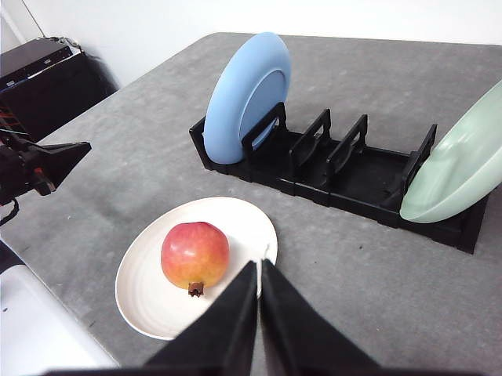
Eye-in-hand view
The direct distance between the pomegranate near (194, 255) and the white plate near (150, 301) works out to 3.6 inches.
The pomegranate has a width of 3.1 inches.
